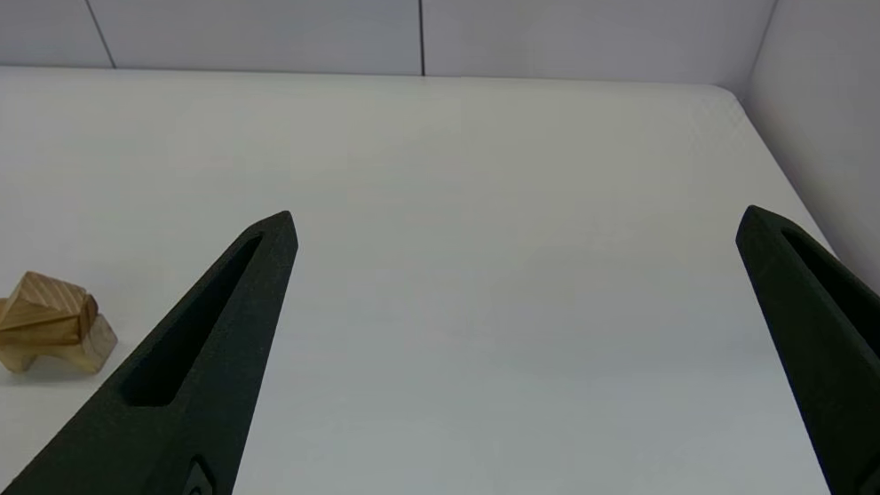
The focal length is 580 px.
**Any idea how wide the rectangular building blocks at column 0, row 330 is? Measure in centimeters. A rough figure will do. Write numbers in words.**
Seven centimetres.

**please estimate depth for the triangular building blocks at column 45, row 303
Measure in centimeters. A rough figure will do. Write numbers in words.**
Thirty-five centimetres.

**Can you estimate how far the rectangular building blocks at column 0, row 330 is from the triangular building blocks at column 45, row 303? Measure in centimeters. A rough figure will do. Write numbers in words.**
Three centimetres.

